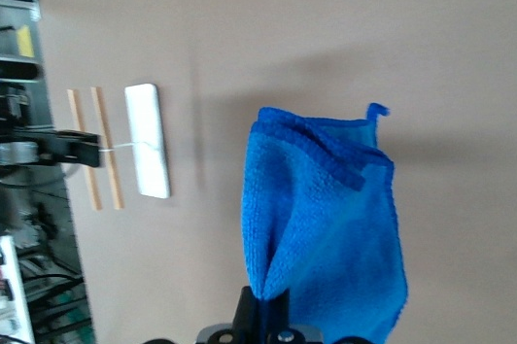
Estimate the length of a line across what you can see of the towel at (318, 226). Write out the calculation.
Physical size ≈ 7.2 cm
Endpoints: (242, 229), (397, 224)
Apparent size = √((397 - 242)² + (229 - 224)²) = 155 px
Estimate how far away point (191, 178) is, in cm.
74.6
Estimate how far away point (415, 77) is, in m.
0.426
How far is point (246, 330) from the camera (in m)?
0.125
